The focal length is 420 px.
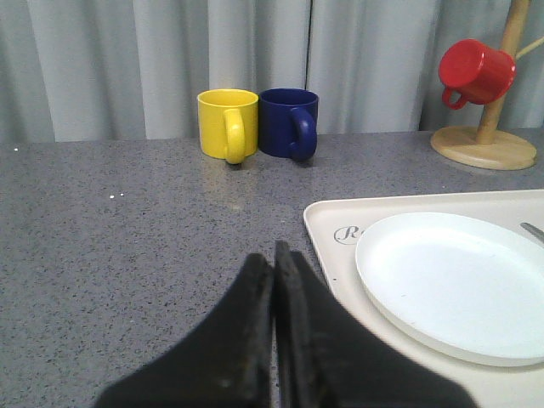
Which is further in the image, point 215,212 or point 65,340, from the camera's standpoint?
point 215,212

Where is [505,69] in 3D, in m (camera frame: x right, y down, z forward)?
(0.298, -0.148, 0.538)

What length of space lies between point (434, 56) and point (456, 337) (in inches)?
19.41

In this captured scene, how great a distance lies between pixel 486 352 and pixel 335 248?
0.535 feet

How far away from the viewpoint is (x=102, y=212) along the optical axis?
47.4 centimetres

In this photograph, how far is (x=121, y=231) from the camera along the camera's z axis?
441 mm

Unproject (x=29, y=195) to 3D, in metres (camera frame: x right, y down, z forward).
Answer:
(-0.292, 0.013, 0.505)

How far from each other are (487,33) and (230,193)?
0.483m

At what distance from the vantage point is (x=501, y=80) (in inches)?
21.27

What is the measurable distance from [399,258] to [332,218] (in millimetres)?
91

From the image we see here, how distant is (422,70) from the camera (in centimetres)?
66.7

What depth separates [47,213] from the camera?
471mm

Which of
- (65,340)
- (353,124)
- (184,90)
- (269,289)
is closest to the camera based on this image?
(269,289)

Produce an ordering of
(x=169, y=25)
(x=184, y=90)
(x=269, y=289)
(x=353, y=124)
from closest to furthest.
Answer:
1. (x=269, y=289)
2. (x=169, y=25)
3. (x=184, y=90)
4. (x=353, y=124)

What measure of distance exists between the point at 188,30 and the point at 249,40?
0.302ft

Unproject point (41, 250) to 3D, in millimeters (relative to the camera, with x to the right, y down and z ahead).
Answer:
(-227, 64, 411)

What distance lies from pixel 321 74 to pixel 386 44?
11.0 cm

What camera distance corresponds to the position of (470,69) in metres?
0.532

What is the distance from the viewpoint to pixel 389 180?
0.557 meters

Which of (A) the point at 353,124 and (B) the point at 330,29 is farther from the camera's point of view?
(A) the point at 353,124

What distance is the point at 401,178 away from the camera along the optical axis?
56.2 cm

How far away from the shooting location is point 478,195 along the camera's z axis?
1.658ft
